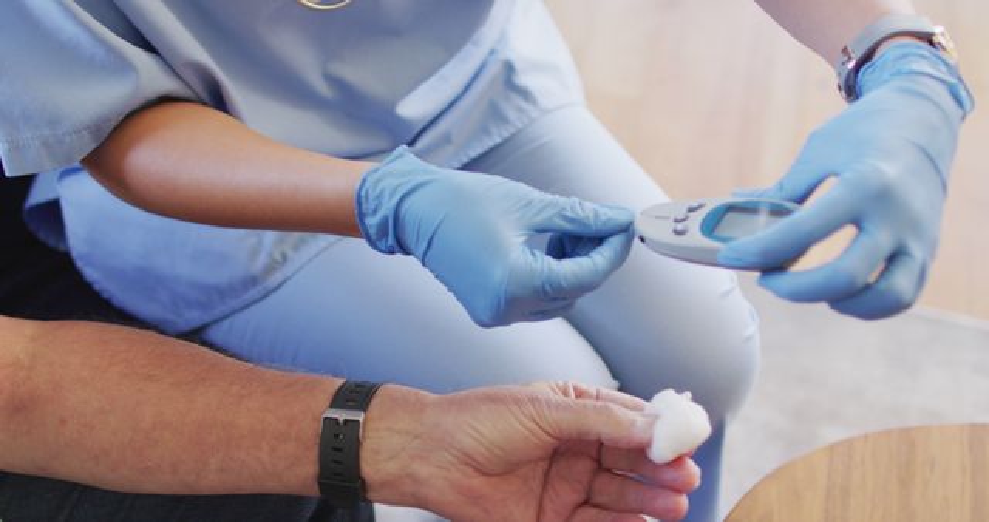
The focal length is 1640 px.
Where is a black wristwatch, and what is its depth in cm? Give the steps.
Location: (343, 445)
Endpoints: (337, 507), (351, 382)
Apparent size = √((351 − 337)² + (507 − 382)²) = 126 px
Actual size ≈ 7.0 cm
Depth = focal length × actual size ÷ apparent size = 1640 × 7.0 ÷ 126 = 91.1 cm
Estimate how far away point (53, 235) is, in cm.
108.0
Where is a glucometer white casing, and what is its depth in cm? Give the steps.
Location: (706, 224)
Endpoints: (638, 237), (799, 207)
Apparent size = √((799 − 638)² + (237 − 207)²) = 164 px
Actual size ≈ 8.5 cm
Depth = focal length × actual size ÷ apparent size = 1640 × 8.5 ÷ 164 = 85.0 cm
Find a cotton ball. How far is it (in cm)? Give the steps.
Location: (676, 425)
Endpoints: (666, 462), (683, 393)
Apparent size = √((683 − 666)² + (462 − 393)²) = 71 px
Actual size ≈ 3.9 cm
Depth = focal length × actual size ÷ apparent size = 1640 × 3.9 ÷ 71 = 90.1 cm
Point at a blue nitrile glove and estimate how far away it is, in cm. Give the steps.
Location: (490, 237)
Endpoints: (357, 199), (617, 267)
Apparent size = √((617 − 357)² + (267 − 199)²) = 269 px
Actual size ≈ 14.6 cm
Depth = focal length × actual size ÷ apparent size = 1640 × 14.6 ÷ 269 = 89.0 cm
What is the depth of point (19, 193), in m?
1.076
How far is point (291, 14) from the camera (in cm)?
100.0
